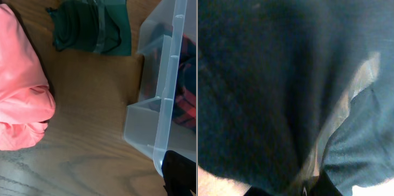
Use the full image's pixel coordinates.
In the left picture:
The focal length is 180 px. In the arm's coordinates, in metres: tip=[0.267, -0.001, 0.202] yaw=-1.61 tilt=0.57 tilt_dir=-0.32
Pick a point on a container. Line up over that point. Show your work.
Container: pixel (168, 109)
Spot straight below the gripper: (51, 128)
Gap right in the picture ≈ 0.122 m
Gap up in the picture ≈ 0.031 m
Picture right, in the arm's axes = (cos(yaw), sin(yaw)) = (cos(-1.61), sin(-1.61)) = (-0.039, -0.999)
Picture up, in the arm's axes = (-sin(yaw), cos(yaw)) = (0.999, -0.039)
Move = gap right · picture right + gap up · picture up = 0.122 · (-0.039, -0.999) + 0.031 · (0.999, -0.039) = (0.026, -0.123) m
New position = tip + move = (0.267, -0.001) + (0.026, -0.123) = (0.293, -0.124) m
Distance to move = √(0.026² + (-0.123)²) = 0.126 m
Lined up before the move (within 0.02 m)? 0.126 ≥ 0.02, so no
